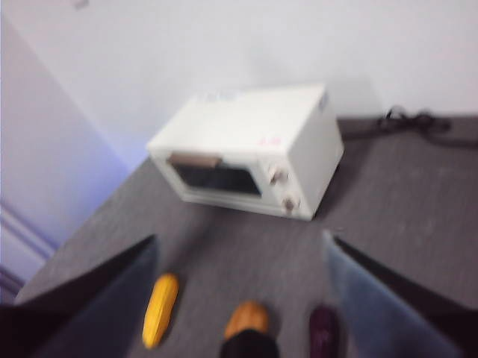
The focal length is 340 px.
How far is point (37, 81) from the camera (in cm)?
137.3
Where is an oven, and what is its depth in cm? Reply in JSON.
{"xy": [251, 148], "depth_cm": 58.0}
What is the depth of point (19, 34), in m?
1.287
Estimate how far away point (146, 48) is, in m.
1.023
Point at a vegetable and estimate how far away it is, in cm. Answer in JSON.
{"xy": [160, 307], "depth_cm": 62.1}
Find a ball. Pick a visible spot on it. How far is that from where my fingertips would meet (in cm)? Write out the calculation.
Where the fingertips would meet: at (244, 242), depth ≈ 13.4 cm
Ball: at (246, 319), depth ≈ 52.1 cm
Ahead = object depth - fingertip depth = 52.1 - 13.4 = 38.7 cm
Right of the fingertips ≈ 0.3 cm
Down from the fingertips ≈ 19.3 cm
Straight-line distance = sqrt(ahead^2 + right^2 + down^2) = sqrt(38.7^2 + 0.3^2 + 19.3^2) = 43.2 cm
